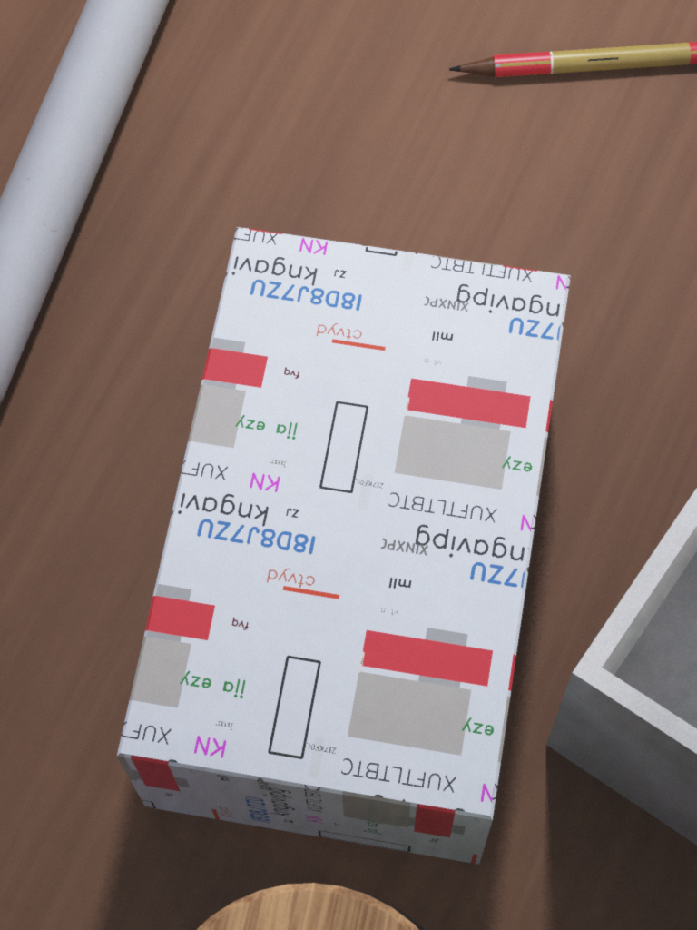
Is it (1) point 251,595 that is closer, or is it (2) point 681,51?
(1) point 251,595

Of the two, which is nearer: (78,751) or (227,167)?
(78,751)

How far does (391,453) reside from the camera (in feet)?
1.595

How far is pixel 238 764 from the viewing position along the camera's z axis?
454 millimetres

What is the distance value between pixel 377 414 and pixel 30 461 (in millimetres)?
125

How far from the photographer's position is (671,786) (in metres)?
0.477

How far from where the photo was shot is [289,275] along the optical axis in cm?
50.7

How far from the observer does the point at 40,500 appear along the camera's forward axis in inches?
21.67

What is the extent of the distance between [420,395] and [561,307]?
0.048 meters

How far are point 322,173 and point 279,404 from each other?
0.426 feet

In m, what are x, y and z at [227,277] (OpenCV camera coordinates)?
(-0.034, -0.053, 0.508)

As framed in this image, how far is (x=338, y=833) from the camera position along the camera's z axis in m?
0.499

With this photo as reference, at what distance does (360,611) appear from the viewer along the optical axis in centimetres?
46.9

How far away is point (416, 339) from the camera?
1.638 ft

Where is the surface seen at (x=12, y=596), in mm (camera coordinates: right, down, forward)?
(-101, 39, 539)

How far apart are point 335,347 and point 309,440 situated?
2.9 centimetres

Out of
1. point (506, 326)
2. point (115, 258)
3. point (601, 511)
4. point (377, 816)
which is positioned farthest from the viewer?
point (115, 258)
